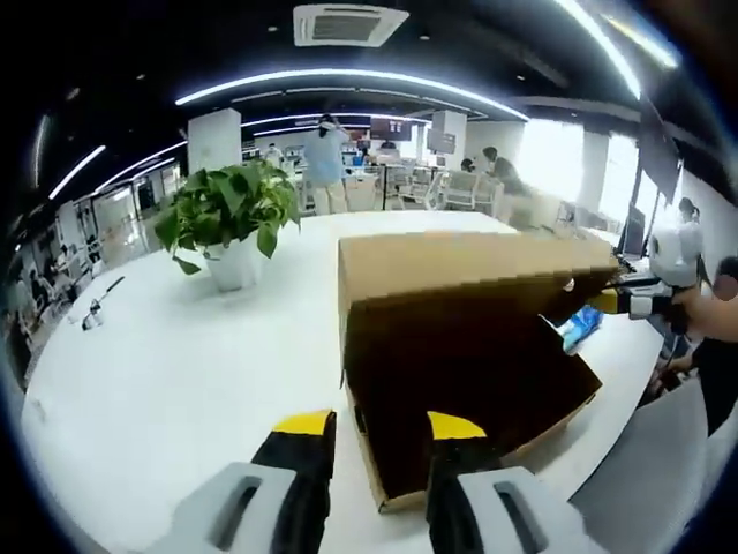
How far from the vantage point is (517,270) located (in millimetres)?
129

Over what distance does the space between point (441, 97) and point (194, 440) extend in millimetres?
5902

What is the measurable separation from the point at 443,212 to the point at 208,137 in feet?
18.03

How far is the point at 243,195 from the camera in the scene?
0.37 meters

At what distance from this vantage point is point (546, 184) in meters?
3.62

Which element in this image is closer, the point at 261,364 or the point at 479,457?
the point at 479,457

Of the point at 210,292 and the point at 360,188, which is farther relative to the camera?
the point at 360,188

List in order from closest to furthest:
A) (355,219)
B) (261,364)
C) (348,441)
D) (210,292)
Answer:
(348,441) < (261,364) < (210,292) < (355,219)

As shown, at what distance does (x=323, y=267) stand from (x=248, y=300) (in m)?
0.21

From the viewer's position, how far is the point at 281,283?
0.54m

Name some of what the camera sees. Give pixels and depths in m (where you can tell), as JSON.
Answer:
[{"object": "round white table", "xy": [173, 371]}, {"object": "potted green plant", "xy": [228, 219], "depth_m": 0.384}, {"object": "brown cardboard shoe box", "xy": [461, 266], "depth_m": 0.124}]

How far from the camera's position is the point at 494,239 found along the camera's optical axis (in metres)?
0.15

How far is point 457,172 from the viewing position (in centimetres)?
278.2

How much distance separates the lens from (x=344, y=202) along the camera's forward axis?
2694 millimetres

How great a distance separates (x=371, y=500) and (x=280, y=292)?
443 mm

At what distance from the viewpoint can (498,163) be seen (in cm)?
278.7

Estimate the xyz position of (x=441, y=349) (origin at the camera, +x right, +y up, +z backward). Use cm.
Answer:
(7.6, -6.1, -29.5)

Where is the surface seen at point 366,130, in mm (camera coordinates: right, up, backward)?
(-384, 4411, -5206)
